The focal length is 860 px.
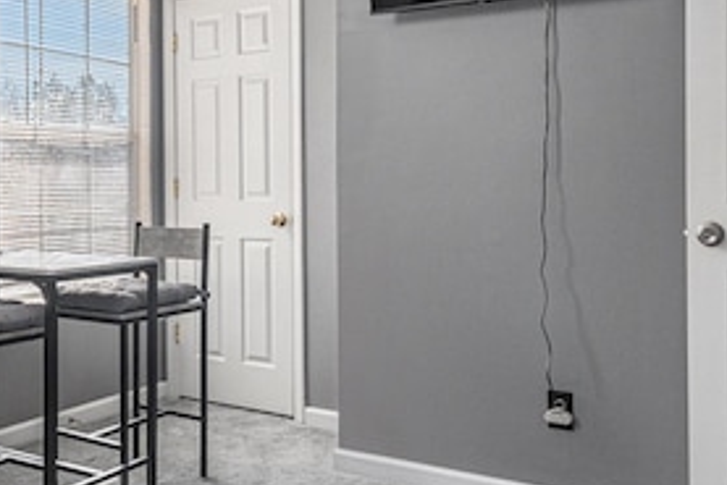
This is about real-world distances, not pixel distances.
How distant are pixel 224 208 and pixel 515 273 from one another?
1.76 meters

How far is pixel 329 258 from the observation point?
3.95 m

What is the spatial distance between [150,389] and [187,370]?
5.46 ft

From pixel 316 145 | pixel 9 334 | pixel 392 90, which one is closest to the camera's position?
pixel 9 334

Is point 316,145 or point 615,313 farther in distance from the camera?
point 316,145

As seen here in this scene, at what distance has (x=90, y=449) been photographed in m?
3.57

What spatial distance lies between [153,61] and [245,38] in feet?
1.81

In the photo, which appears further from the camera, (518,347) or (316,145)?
(316,145)

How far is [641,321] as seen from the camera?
276cm

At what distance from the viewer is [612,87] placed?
9.08 ft

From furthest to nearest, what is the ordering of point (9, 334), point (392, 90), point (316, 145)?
point (316, 145) > point (392, 90) > point (9, 334)

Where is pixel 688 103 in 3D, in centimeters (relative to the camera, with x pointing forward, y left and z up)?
(255, -95, 41)

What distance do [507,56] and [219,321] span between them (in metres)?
2.08

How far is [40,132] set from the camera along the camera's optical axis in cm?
372

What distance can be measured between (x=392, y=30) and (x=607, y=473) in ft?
5.61

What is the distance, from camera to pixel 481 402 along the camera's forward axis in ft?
10.0

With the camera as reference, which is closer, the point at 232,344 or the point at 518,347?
the point at 518,347

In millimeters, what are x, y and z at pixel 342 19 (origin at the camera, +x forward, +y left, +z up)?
(3274, 85, 859)

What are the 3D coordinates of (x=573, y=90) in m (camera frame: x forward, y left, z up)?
(2.83, -0.68, 0.50)

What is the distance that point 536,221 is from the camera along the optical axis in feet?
9.57

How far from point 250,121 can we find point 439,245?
4.66ft

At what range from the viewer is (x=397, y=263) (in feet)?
10.5

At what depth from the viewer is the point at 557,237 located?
2.88 meters
